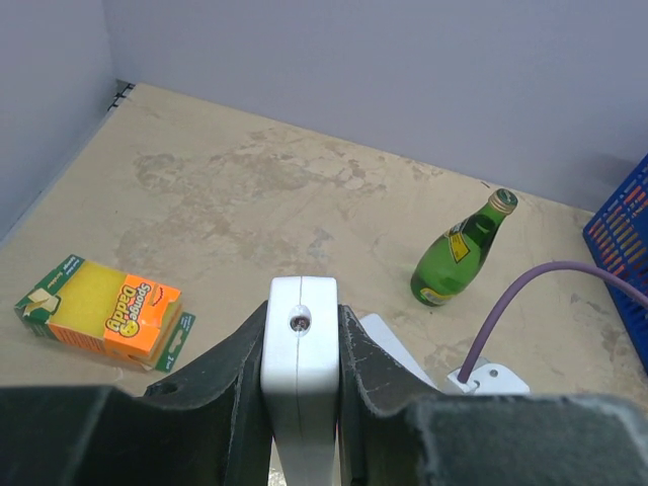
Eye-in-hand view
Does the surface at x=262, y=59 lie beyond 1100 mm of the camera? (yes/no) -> No.
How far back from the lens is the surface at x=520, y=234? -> That's 698 mm.
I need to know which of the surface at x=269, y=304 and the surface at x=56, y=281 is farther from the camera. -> The surface at x=56, y=281 sits farther back.
